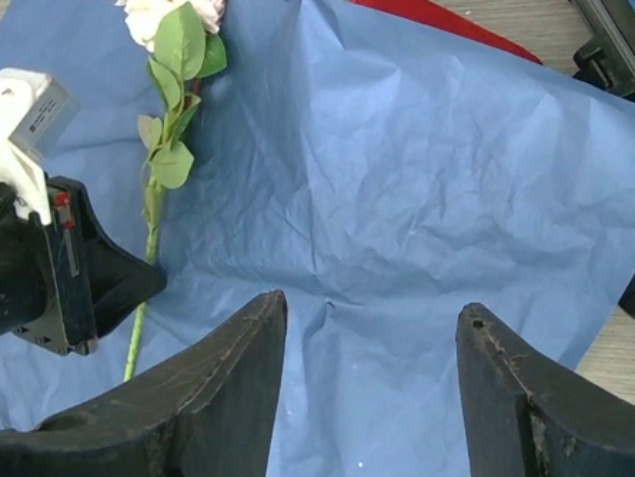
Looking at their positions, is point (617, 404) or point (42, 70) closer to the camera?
point (617, 404)

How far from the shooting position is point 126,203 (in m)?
0.477

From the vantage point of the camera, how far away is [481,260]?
1.111ft

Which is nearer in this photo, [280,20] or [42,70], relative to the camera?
[280,20]

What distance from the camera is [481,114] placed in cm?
31.3

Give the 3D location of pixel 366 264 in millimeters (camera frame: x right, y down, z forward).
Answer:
(30, 16, 368)

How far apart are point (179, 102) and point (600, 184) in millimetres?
266

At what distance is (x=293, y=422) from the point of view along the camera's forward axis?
39.9cm

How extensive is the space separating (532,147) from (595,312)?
0.308ft

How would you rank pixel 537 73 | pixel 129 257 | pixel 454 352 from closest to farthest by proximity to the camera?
pixel 537 73 → pixel 454 352 → pixel 129 257

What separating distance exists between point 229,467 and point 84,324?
0.293 meters

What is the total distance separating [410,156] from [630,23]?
0.128 meters

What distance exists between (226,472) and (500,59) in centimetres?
26.2

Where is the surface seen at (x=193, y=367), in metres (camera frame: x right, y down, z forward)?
(-0.019, 0.020, 0.100)

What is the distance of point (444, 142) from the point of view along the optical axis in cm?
32.8

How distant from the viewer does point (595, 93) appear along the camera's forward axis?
280 millimetres

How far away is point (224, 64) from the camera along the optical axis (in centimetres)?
42.4

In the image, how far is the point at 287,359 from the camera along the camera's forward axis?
406mm

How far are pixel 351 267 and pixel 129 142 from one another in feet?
0.706

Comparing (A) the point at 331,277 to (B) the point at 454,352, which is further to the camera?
(A) the point at 331,277

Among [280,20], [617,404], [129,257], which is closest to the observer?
[617,404]

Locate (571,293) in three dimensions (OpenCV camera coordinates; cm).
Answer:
(13.6, 2.9, 31.9)

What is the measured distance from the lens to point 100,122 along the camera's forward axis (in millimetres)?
497
